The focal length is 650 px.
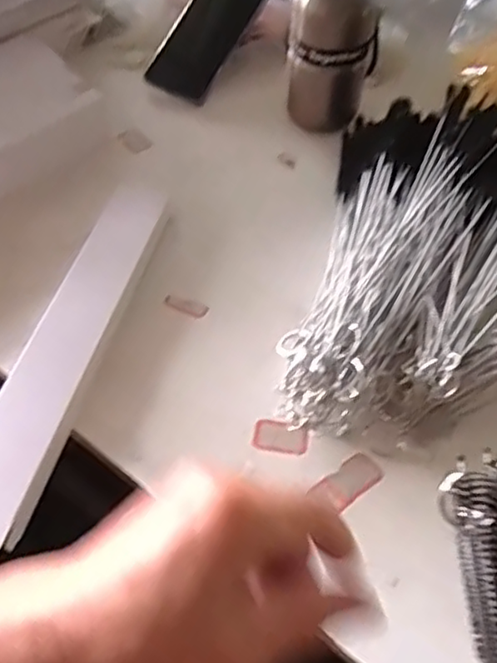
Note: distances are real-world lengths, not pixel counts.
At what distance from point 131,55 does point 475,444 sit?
0.550 m

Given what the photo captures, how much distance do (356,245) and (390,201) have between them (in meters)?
0.057

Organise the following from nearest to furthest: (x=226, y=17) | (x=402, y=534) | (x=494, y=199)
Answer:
(x=402, y=534) → (x=494, y=199) → (x=226, y=17)

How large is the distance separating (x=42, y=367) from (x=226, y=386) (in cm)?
13.1

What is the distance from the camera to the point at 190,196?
0.568 metres

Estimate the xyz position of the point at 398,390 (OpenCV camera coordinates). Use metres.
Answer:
(0.101, 0.040, 0.443)

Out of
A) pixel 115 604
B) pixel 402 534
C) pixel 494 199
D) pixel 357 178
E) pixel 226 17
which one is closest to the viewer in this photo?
pixel 115 604

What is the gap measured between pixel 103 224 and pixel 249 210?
12.7cm

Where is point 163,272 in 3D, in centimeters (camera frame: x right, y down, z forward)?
(-7.0, -4.9, 53.3)

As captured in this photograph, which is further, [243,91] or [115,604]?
[243,91]

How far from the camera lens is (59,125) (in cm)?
58.4

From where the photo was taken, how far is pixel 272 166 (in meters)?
0.624

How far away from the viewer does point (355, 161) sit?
57.4 centimetres

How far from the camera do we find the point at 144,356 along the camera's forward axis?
19.13 inches

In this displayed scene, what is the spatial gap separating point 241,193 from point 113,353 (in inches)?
7.79

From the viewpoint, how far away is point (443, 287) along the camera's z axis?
1.535 feet

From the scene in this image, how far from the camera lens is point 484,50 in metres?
0.637

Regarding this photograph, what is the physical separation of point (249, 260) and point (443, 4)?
477 mm

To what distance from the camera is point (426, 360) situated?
0.438m

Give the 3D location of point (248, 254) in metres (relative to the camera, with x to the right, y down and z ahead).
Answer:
(0.000, -0.064, 0.541)

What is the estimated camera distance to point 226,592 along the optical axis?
0.248 m

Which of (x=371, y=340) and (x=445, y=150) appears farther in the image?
(x=445, y=150)
